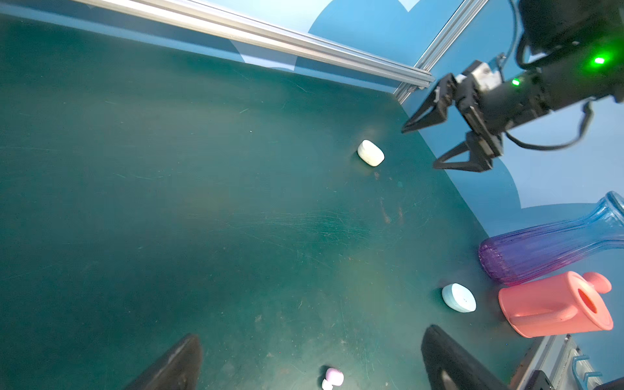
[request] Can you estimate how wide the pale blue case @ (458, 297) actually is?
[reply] 46 mm
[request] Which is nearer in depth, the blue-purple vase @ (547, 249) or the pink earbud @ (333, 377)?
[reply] the pink earbud
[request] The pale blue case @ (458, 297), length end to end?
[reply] 67 mm
